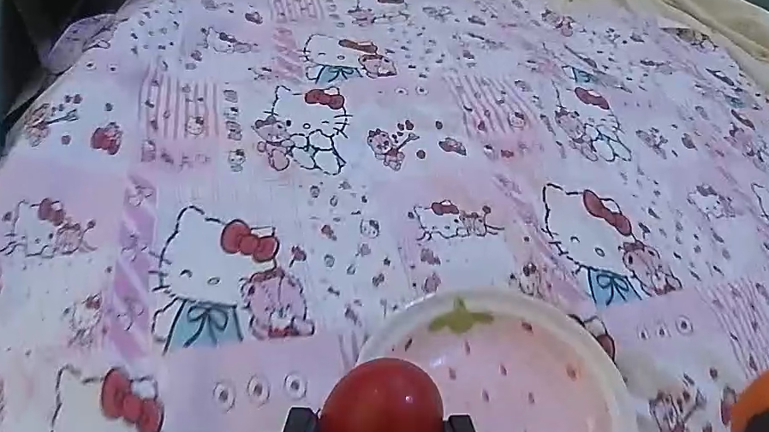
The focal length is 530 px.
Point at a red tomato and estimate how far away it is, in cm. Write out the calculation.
Pixel: (381, 419)
Edge pixels: (318, 426), (441, 426)
Size in pixels = 441 - 318 = 123 px
Real size: about 2.7 cm
Distance from the camera = focal length * real size / size in pixels = 530 * 2.7 / 123 = 11.6 cm
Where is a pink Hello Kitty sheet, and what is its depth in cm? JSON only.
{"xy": [238, 180], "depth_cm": 42.7}
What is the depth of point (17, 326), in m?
0.290
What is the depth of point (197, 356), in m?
0.317
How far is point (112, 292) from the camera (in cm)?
32.5
